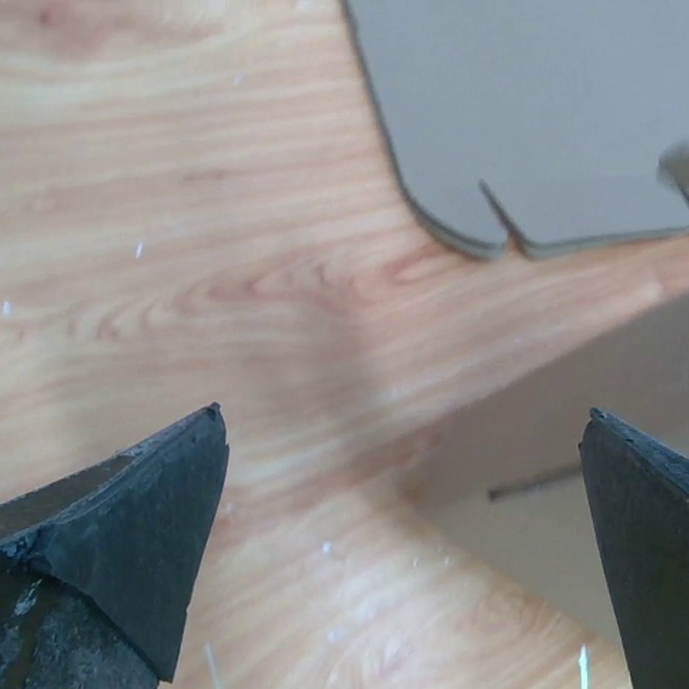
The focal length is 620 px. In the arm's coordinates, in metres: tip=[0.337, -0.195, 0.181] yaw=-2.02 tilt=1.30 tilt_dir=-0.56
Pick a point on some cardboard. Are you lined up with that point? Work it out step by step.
Cardboard: pixel (540, 94)
Where the gripper would land if lowered straight down: (272, 511)
Error right in the image ≈ 0.168 m
Error up in the image ≈ 0.310 m
Image right, in the arm's axes = (cos(yaw), sin(yaw)) = (cos(-2.02), sin(-2.02)) = (-0.434, -0.901)
Image up, in the arm's axes = (-sin(yaw), cos(yaw)) = (0.901, -0.434)
Move = error right × image right + error up × image up = 0.168 × (-0.434, -0.901) + 0.310 × (0.901, -0.434) = (0.206, -0.286) m
Target = tip + move = (0.337, -0.195) + (0.206, -0.286) = (0.543, -0.481) m
Length of the move = √(0.206² + (-0.286)²) = 0.352 m
Lined up (within 0.02 m)? 0.352 ≥ 0.02, so no
